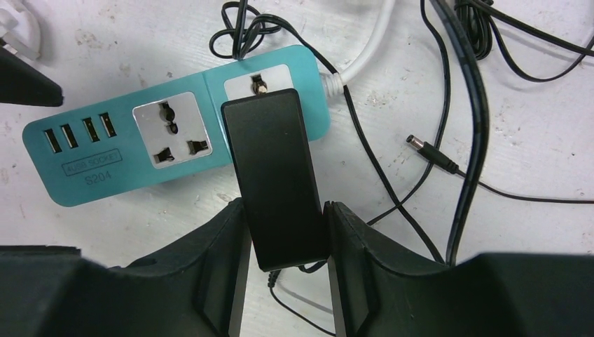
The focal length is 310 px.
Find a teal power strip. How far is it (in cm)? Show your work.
Location: (90, 144)
Endpoints: (164, 83), (190, 174)
Apparent size = √((190 - 164)² + (174 - 83)²) = 95 px
Real size ≈ 4.8 cm
Depth = focal length · real size / apparent size = 310 · 4.8 / 95 = 15.7 cm
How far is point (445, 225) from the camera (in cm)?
19.4
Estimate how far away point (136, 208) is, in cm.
21.9
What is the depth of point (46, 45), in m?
0.216
